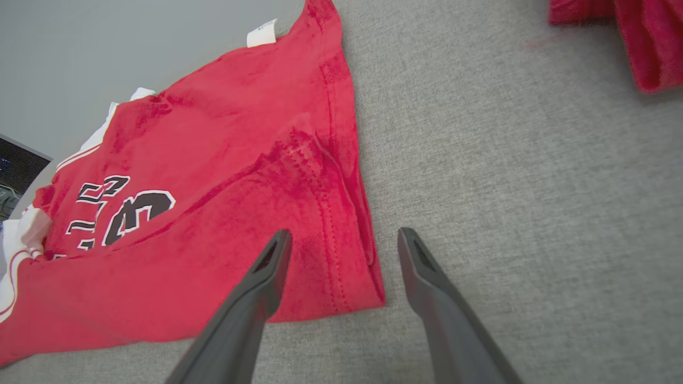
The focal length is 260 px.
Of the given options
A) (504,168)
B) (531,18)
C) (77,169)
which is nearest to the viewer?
(504,168)

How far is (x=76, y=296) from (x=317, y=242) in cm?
17.2

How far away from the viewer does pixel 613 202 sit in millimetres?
88

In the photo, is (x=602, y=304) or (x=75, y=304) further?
(x=75, y=304)

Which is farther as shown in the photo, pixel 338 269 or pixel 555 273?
pixel 338 269

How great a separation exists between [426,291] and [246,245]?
0.096m

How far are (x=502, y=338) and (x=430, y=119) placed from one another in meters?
0.098

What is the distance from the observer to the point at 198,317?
0.133 m

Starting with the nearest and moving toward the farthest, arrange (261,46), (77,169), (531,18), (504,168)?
(504,168) → (531,18) → (261,46) → (77,169)

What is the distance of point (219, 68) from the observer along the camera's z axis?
8.78 inches

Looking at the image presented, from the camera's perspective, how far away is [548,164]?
10.1 cm

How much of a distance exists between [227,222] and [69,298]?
5.13 inches

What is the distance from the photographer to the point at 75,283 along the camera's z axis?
17.0cm

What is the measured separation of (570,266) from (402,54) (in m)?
0.137

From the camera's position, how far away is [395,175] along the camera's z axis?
0.123 meters

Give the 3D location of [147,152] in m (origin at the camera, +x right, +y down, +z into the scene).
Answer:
(-0.165, -0.051, 0.220)

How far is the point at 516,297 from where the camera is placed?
90 millimetres

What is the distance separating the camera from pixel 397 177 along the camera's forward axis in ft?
0.401

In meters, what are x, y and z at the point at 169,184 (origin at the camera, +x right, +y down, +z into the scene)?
(-0.124, -0.021, 0.189)

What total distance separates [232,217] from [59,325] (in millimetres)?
153

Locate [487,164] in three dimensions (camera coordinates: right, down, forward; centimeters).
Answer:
(6.1, -2.0, 10.9)

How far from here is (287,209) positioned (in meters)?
0.129
